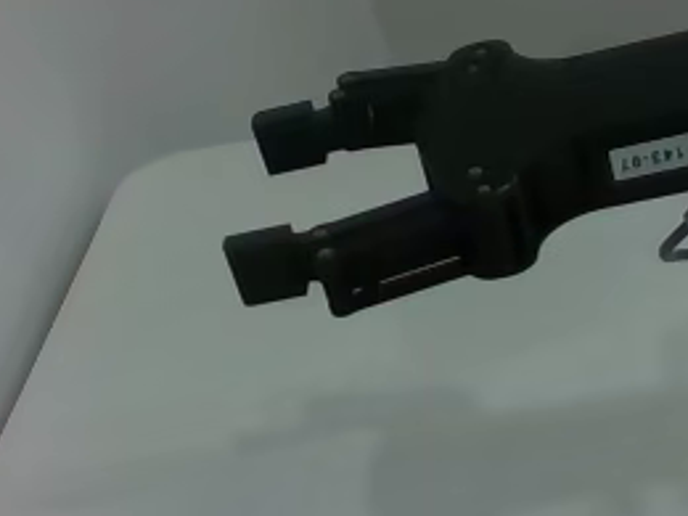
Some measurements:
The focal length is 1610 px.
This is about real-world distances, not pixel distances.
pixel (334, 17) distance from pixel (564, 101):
711mm
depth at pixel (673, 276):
571mm
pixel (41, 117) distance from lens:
679mm
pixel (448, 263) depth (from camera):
382mm
